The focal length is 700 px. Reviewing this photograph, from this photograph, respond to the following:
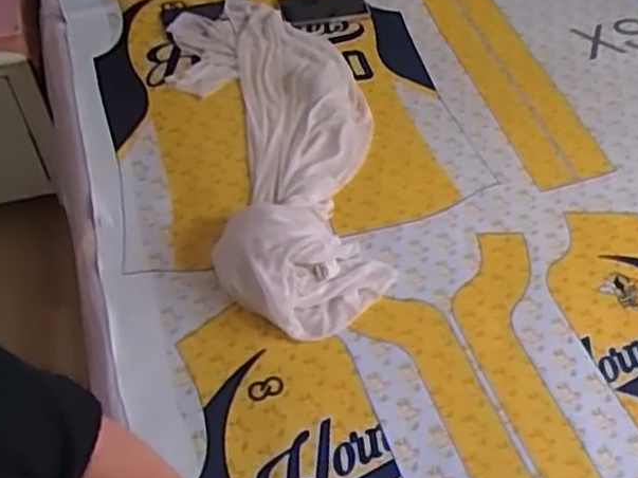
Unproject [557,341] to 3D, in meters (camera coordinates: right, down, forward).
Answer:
(0.315, 0.135, 0.918)

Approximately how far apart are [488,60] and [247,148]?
47.6 centimetres

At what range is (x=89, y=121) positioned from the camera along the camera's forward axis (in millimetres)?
1215

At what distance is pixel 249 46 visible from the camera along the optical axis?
1.244m

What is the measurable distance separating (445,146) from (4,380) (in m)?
0.890

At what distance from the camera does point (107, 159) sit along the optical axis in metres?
1.130

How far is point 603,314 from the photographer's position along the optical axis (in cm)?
94.1

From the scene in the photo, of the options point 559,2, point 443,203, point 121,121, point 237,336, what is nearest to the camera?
point 237,336

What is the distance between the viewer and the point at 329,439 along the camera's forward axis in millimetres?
832

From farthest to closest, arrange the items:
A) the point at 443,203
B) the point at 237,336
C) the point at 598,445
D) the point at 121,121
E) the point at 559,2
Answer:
the point at 559,2, the point at 121,121, the point at 443,203, the point at 237,336, the point at 598,445

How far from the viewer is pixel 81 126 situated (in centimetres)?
119.1

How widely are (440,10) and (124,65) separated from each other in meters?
0.598

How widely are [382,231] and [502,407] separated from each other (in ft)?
0.987

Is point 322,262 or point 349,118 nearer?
point 322,262

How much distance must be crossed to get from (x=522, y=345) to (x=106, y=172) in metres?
0.674

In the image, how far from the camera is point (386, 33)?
4.162ft

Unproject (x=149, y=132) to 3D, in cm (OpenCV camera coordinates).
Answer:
(-27.3, -17.3, 114.5)

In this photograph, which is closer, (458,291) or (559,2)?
(458,291)

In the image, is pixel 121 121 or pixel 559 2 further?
pixel 559 2

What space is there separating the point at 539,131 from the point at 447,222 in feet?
0.846

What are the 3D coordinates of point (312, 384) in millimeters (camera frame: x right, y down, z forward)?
(-7, 179, 879)

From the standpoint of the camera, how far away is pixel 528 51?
4.084 feet

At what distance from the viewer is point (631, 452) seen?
830mm
